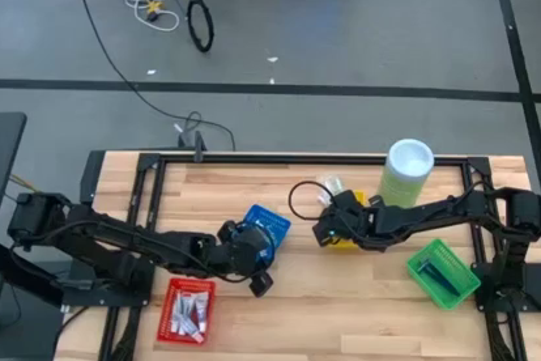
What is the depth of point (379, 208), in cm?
84.5
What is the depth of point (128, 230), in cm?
72.9
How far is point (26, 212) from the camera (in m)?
0.68
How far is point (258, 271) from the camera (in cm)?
89.7
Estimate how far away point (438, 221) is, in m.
0.75
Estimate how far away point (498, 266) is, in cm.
90.7
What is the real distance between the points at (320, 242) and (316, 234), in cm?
2.2
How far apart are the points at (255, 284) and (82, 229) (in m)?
0.35
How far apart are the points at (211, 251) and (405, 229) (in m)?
0.38
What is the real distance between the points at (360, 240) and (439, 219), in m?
0.17
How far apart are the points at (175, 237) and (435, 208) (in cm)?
48.3
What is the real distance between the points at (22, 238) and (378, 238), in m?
0.62
